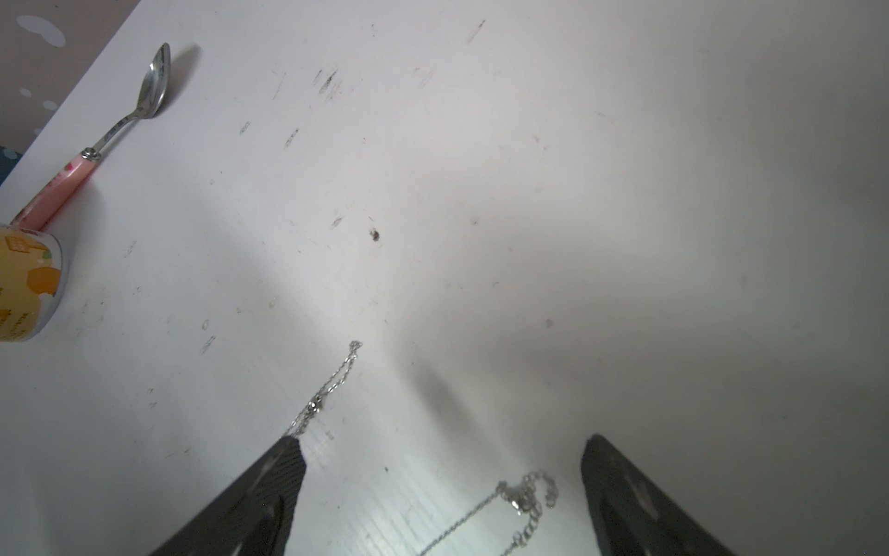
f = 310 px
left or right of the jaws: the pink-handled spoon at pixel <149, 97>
My answer: left.
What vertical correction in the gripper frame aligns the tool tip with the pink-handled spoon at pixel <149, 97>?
You'd move 3.7 inches up.
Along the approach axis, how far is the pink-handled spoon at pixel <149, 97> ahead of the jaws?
Roughly 7.3 inches.
